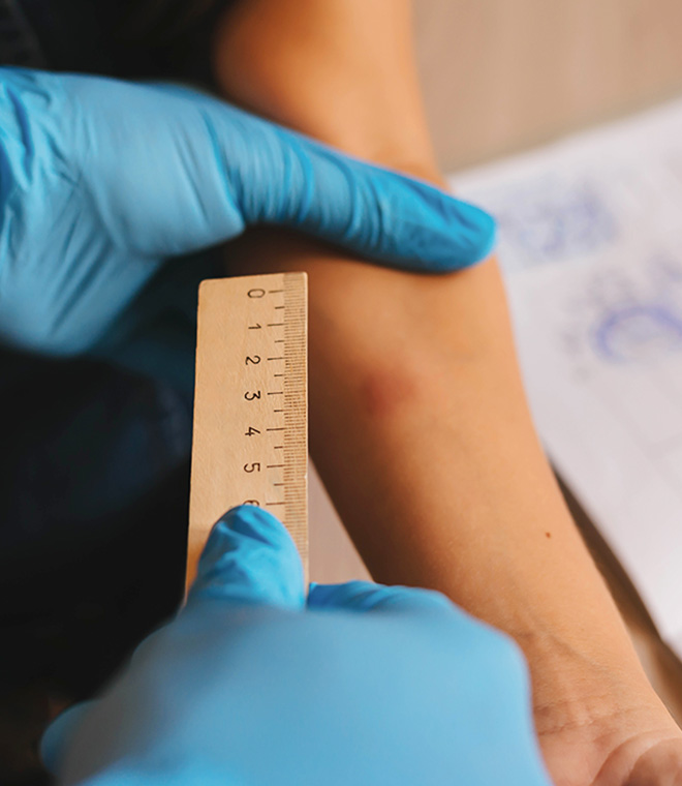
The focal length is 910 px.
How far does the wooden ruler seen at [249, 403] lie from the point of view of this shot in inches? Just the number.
10.0
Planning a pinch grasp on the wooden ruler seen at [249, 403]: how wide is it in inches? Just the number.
1.2
